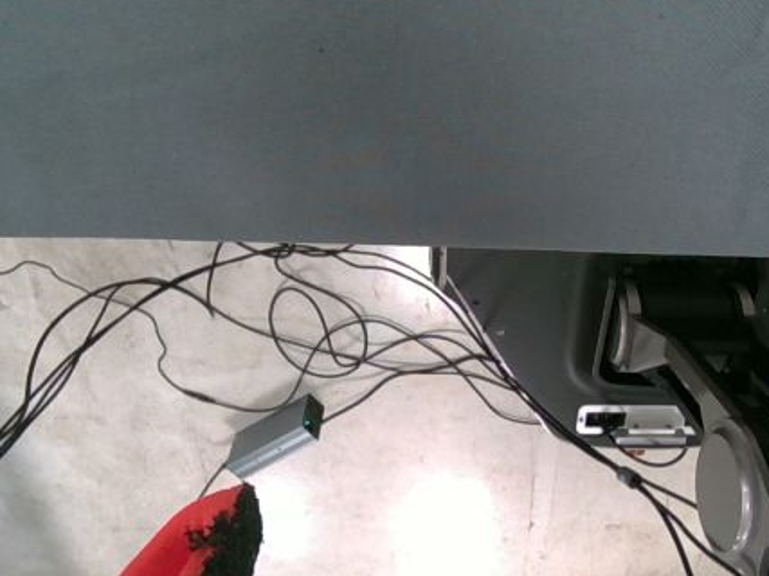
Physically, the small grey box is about 0.2 m in length.
